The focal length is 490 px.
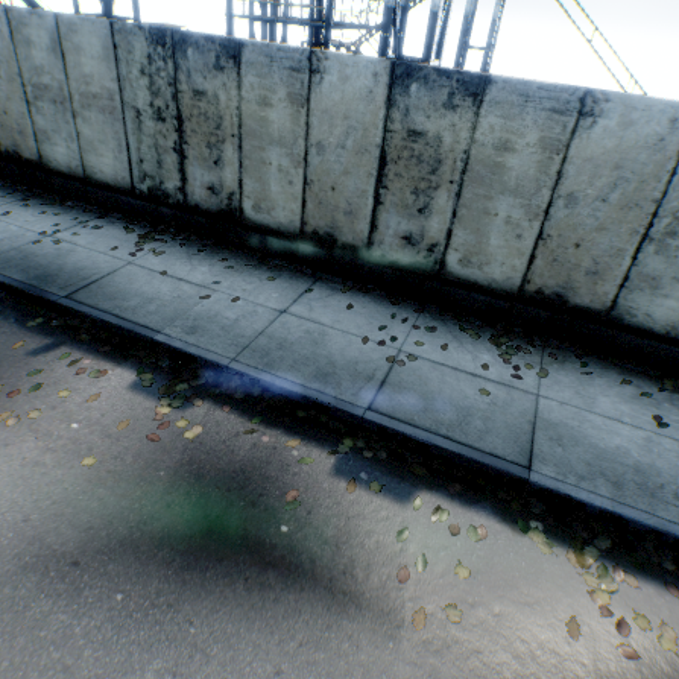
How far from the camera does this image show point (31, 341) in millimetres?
6538

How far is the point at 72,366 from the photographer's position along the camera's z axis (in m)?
6.21

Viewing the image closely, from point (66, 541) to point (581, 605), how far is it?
4556 millimetres

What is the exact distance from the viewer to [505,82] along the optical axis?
5986 mm

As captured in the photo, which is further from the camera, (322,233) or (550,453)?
(322,233)

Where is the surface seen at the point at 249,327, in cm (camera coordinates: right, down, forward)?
(-129, -19, 696)

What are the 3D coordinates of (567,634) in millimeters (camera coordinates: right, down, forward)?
(1885, 2427, 4209)

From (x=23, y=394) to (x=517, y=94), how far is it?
7.06m

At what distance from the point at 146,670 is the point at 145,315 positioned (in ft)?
14.8

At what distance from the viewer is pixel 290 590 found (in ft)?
14.0

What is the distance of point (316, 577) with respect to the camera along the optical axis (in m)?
4.36

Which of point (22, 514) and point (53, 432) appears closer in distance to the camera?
point (22, 514)

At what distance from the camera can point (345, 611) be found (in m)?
4.16

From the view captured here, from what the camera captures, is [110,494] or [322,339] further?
[322,339]

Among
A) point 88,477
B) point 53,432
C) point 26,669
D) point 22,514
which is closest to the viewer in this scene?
point 26,669

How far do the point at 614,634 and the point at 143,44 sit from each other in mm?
9738

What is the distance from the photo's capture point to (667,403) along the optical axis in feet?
21.4

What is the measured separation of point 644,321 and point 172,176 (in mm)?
8080

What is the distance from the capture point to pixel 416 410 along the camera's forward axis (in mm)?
5905

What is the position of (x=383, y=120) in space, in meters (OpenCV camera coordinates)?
(0.63, -3.15, 6.80)

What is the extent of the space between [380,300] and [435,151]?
8.02 ft

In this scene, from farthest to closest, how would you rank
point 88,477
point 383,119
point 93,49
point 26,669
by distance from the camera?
point 93,49, point 383,119, point 88,477, point 26,669

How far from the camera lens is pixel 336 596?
14.0ft
